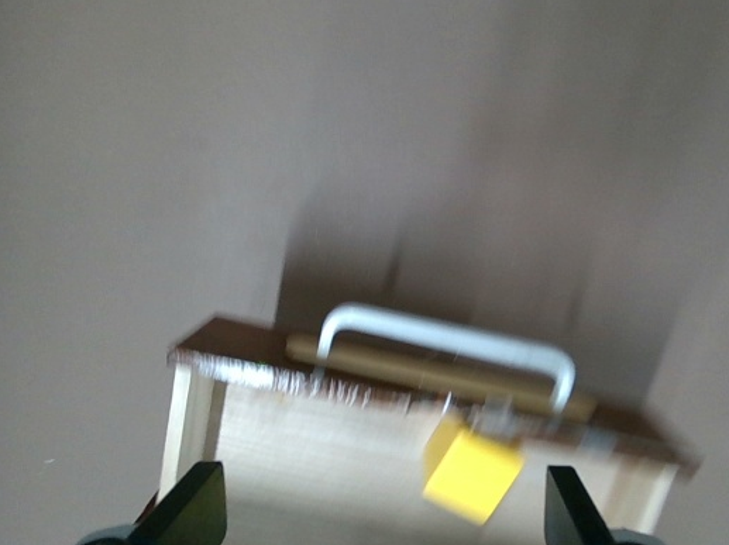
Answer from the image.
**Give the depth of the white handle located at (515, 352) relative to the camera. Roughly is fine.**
0.38 metres.

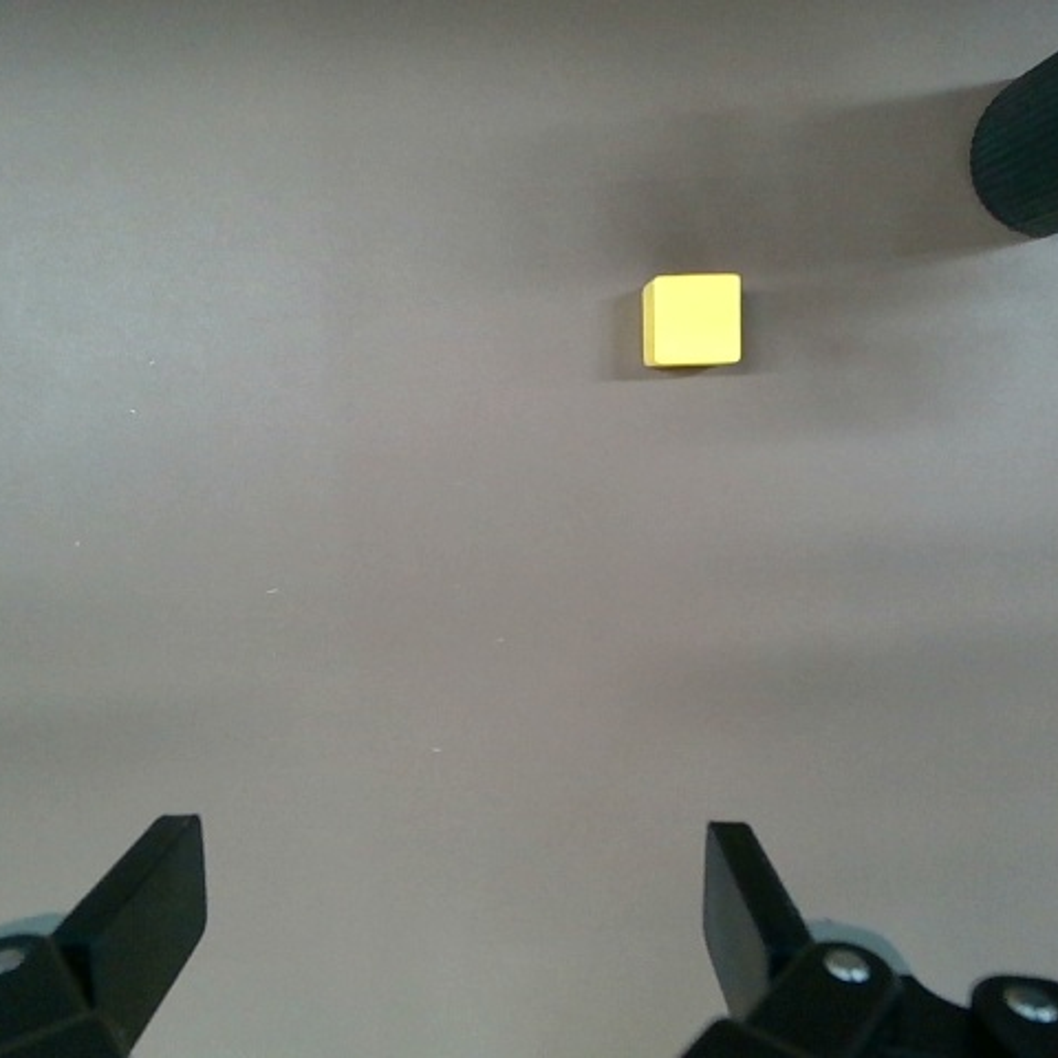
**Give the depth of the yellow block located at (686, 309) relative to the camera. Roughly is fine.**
0.48 metres.

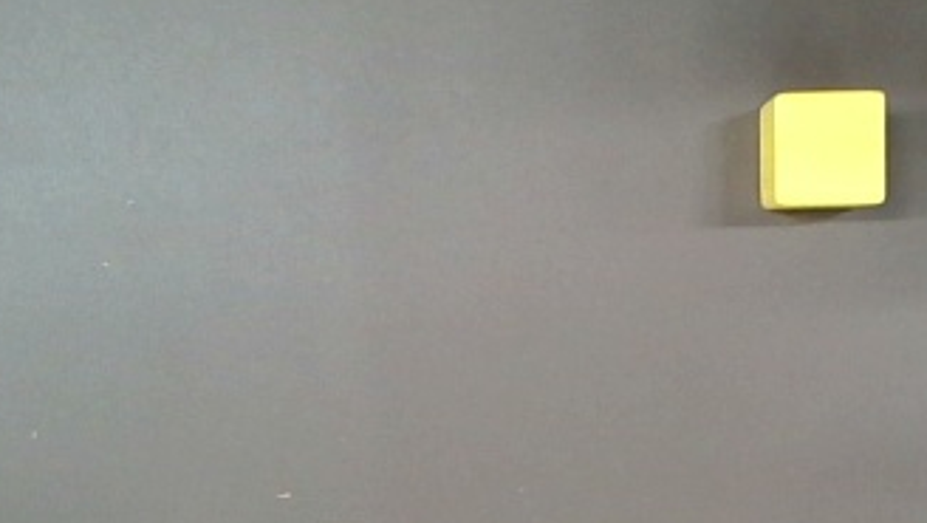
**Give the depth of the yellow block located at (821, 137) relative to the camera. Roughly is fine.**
0.48 metres.

